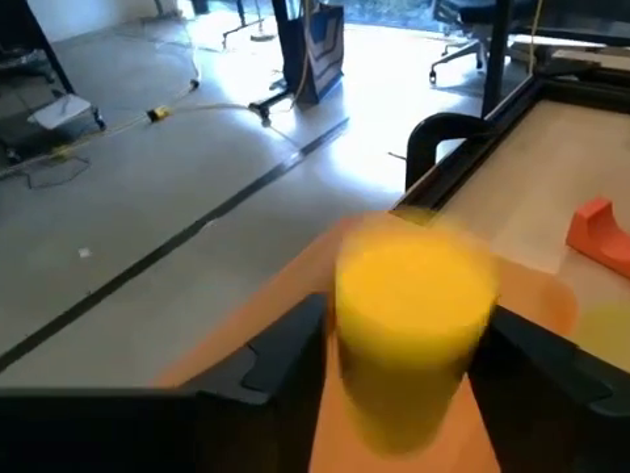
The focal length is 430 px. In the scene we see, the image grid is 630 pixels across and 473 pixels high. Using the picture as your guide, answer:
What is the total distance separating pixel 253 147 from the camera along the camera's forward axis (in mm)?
2266

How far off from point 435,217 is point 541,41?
2914 millimetres

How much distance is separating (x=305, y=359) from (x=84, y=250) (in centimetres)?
192.0

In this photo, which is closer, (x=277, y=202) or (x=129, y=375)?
(x=129, y=375)

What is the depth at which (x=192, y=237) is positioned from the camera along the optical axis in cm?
174.0

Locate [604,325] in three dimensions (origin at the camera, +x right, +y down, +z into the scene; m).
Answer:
(0.171, 0.052, 0.236)

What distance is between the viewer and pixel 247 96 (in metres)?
2.802

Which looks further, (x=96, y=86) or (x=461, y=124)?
(x=96, y=86)

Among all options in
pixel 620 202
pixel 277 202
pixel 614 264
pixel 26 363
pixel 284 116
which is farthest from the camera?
pixel 284 116

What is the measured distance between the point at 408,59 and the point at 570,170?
2985 mm

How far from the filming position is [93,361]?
132.3 centimetres

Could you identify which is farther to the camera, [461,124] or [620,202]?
[461,124]

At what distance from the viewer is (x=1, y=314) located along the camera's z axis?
1555mm

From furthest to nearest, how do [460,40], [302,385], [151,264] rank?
[460,40] → [151,264] → [302,385]

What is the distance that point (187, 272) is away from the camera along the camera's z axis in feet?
5.183

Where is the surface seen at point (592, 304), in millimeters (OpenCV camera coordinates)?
(173, 42, 251)

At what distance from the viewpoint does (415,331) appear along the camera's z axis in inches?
2.93

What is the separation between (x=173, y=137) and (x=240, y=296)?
54.71 inches

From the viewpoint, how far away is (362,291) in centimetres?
8.2

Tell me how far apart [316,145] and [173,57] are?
208.8cm

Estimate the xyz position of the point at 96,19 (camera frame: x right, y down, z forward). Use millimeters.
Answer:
(-1939, -1937, 3929)

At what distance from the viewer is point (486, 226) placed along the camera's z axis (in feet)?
1.046

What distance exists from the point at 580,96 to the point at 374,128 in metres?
1.894
